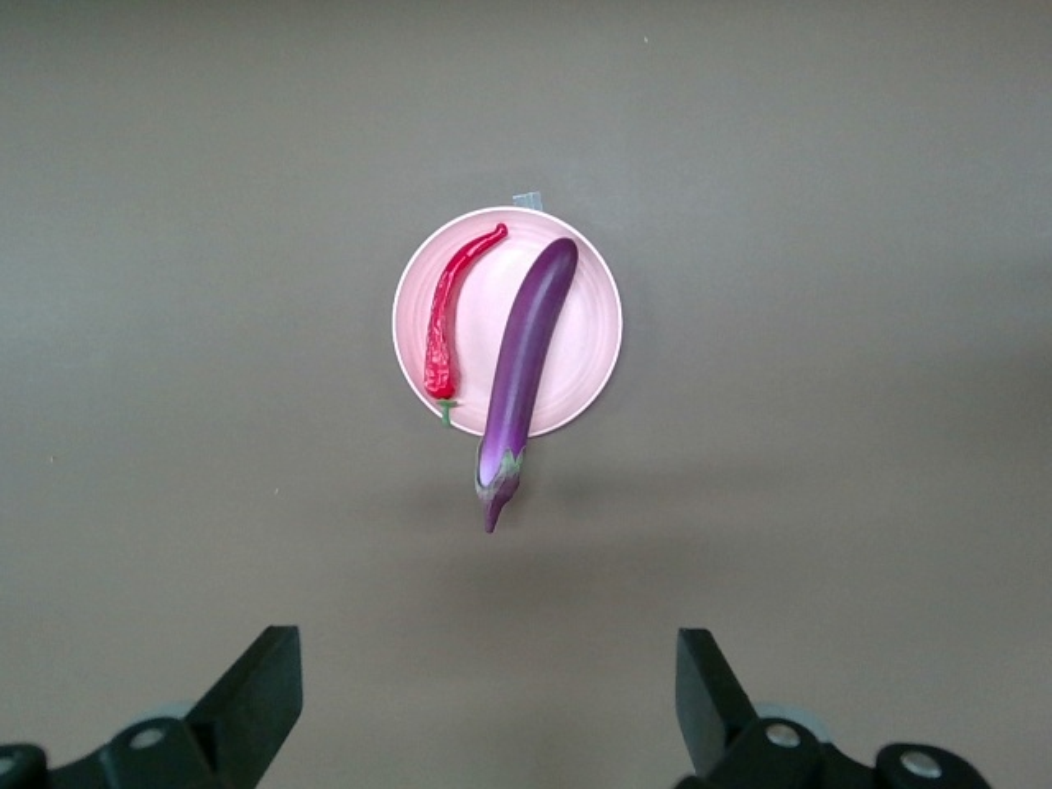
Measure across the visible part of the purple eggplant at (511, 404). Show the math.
Real span ~ 23.4 cm
Opposite edges: (483, 512), (556, 240)
Span in pixels = sqrt((556 - 483)**2 + (512 - 240)**2) = 282 px
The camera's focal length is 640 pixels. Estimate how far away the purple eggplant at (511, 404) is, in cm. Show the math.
Depth = focal length * real span / span in pixels = 640 * 23.4 / 282 = 53.1 cm
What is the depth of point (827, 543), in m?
0.57
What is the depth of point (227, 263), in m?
0.57
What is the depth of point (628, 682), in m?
0.60
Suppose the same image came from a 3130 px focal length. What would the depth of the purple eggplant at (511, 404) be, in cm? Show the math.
Depth = focal length * real span / span in pixels = 3130 * 23.4 / 282 = 259.7 cm
